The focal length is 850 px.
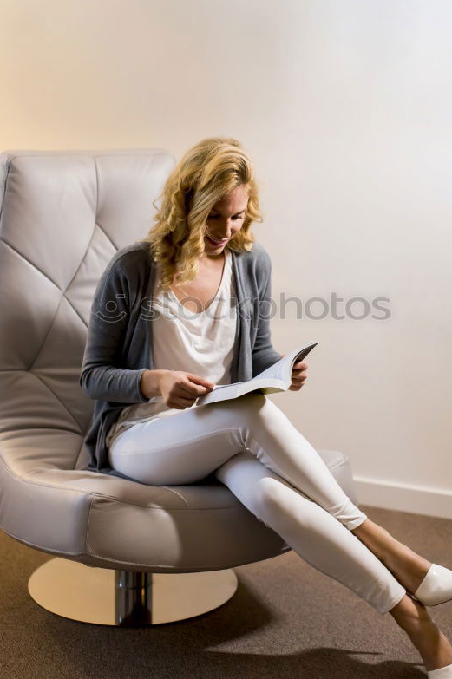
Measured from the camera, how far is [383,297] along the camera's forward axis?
96.4 inches

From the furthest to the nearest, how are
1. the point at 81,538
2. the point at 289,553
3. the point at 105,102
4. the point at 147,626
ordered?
the point at 105,102
the point at 289,553
the point at 147,626
the point at 81,538

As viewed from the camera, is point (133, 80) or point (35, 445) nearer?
point (35, 445)

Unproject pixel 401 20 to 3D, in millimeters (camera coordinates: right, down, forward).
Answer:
(472, -860, 2261)

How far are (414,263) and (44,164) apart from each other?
3.51 feet

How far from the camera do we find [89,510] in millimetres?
1478

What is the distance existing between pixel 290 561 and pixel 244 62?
1.39 metres

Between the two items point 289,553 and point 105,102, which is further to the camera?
point 105,102

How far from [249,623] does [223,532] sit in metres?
0.36

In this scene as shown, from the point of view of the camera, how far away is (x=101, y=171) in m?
2.00

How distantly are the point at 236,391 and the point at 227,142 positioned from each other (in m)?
0.55

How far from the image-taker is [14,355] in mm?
1864

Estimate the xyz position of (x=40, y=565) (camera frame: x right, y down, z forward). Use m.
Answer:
(-0.44, 0.54, 2.05)

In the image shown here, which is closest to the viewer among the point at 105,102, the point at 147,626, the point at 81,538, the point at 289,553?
the point at 81,538

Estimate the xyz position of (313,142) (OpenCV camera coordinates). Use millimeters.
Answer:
(252, -567, 2432)

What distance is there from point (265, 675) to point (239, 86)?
161 cm

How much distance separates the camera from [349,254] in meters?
2.46

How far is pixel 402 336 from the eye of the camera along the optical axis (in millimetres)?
2448

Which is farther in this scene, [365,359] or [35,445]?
[365,359]

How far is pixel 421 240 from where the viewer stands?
7.79 ft

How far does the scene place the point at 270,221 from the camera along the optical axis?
8.33ft

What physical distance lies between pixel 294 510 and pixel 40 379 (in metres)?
0.70

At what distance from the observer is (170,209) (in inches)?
67.7
